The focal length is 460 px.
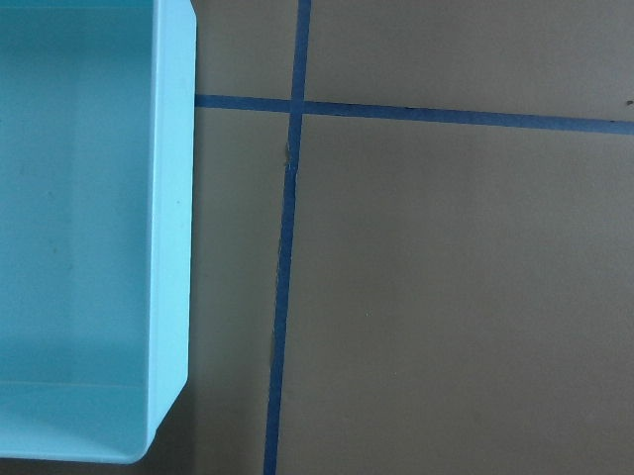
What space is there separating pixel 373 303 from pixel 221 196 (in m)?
0.15

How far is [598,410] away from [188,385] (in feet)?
1.08

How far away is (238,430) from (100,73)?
0.31 meters

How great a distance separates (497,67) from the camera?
1.189ft

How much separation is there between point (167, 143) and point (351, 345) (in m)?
0.20

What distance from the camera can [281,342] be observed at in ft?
1.21

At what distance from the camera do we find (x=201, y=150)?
1.208 ft

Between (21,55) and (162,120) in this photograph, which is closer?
(162,120)

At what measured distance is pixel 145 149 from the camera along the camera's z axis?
0.37m

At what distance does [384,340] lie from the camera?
36.6 cm

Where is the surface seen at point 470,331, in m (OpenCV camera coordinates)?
(0.121, 0.076, 0.364)

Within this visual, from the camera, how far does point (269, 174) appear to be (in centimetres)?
36.7

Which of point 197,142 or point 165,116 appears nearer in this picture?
point 165,116

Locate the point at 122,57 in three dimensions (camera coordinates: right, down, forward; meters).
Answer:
(-0.157, -0.143, 0.366)

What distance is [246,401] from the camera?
369 millimetres

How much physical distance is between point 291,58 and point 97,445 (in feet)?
1.01

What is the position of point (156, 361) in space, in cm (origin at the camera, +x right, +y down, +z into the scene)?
(-10.0, 7.7, 28.1)

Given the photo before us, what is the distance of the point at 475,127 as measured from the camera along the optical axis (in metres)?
0.36

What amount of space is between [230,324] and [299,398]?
0.268 feet

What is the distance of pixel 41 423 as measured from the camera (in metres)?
0.31
